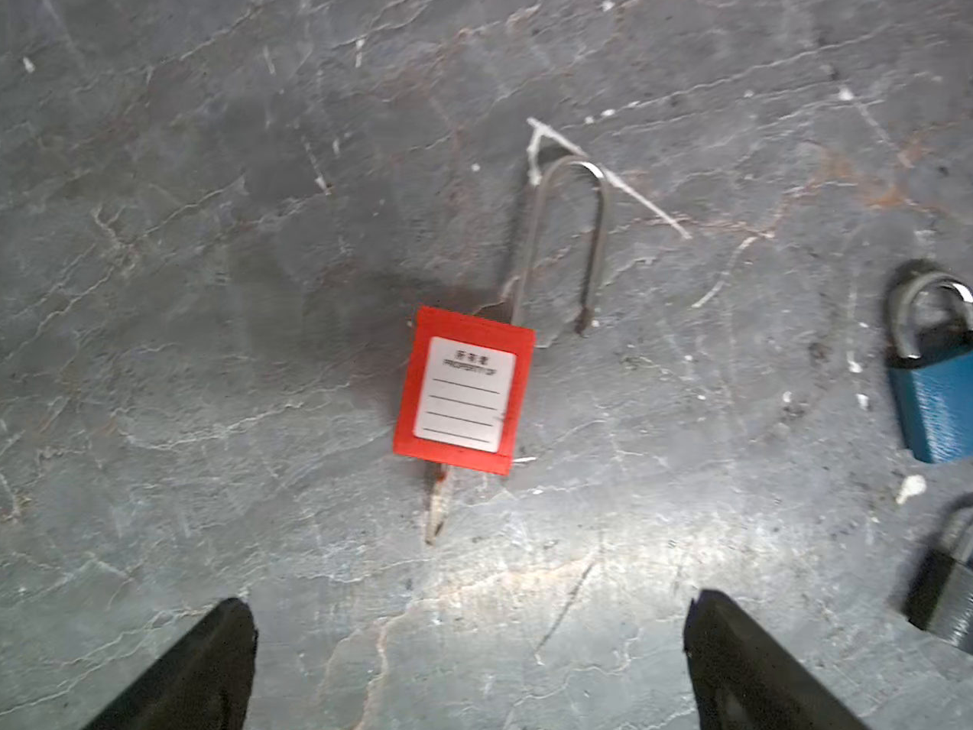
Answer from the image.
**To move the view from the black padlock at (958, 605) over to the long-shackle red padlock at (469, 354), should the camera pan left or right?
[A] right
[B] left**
[B] left

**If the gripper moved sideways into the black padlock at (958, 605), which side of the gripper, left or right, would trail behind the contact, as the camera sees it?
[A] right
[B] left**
[B] left

